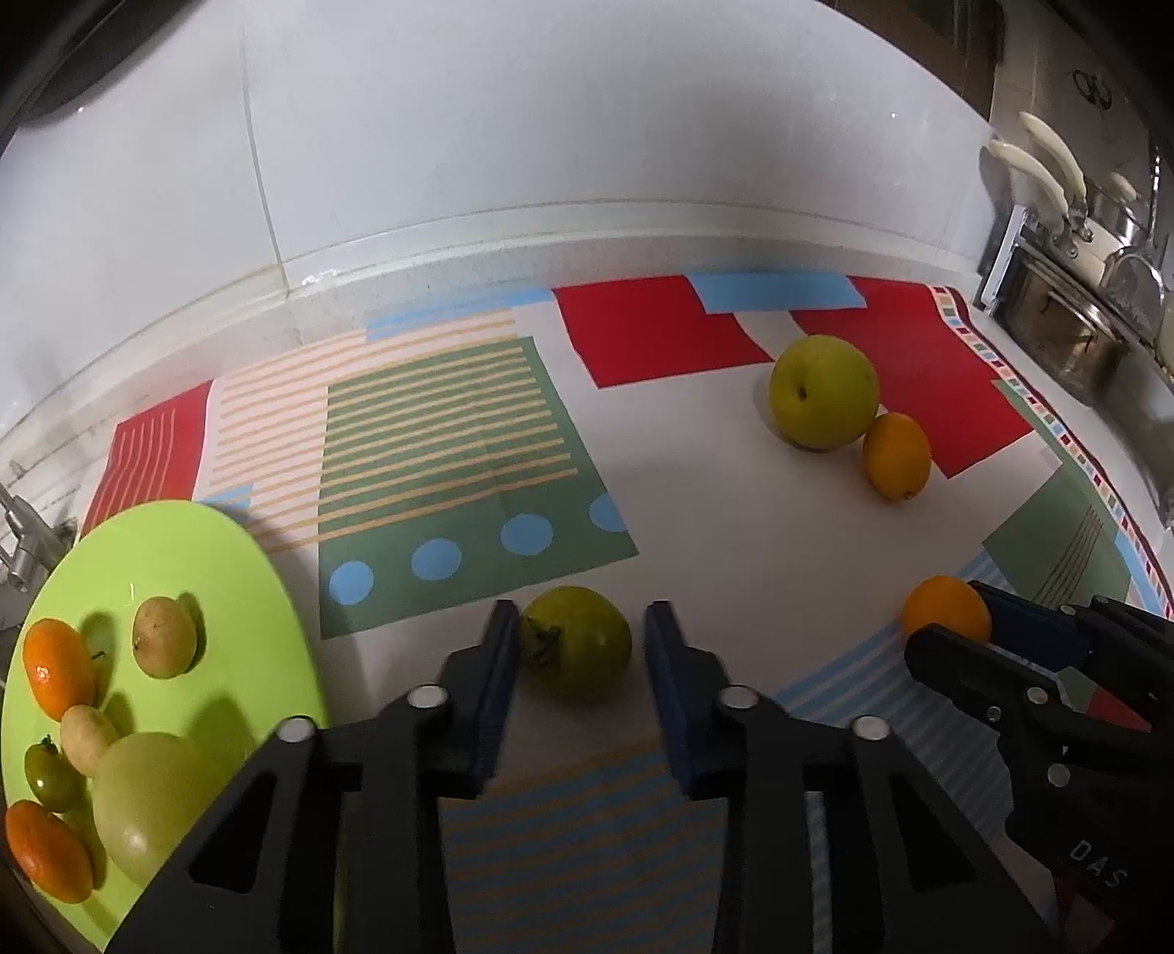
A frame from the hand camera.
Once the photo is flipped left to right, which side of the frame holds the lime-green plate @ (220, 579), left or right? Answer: right
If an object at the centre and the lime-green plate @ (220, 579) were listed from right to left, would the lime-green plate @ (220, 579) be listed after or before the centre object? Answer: after
